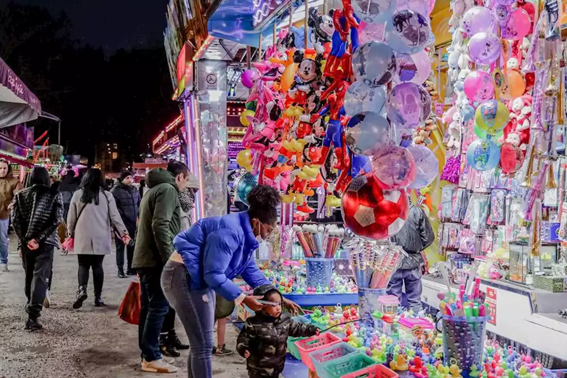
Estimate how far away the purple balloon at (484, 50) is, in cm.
566.0
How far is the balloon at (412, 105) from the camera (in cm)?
441.8
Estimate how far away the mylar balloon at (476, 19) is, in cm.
568.8
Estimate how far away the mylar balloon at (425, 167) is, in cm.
459.4
